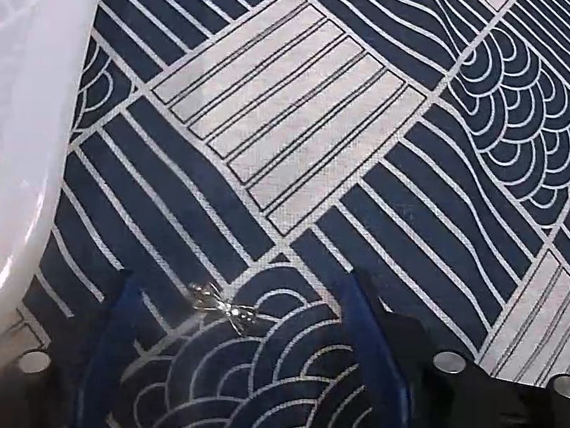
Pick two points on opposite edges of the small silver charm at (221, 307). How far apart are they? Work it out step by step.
Real span ≈ 2.1 cm
Edge pixels: (189, 288), (250, 325)
Span in the image = √((250 − 189)² + (325 − 288)²) = 71 px
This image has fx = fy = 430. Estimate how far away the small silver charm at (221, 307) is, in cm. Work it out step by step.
Depth = focal length × real span ÷ span in the image = 430 × 2.1 ÷ 71 = 12.7 cm
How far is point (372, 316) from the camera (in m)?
0.092
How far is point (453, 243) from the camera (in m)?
0.128
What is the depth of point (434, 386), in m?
0.070
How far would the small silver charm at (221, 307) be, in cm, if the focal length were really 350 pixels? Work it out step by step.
Depth = focal length × real span ÷ span in the image = 350 × 2.1 ÷ 71 = 10.4 cm
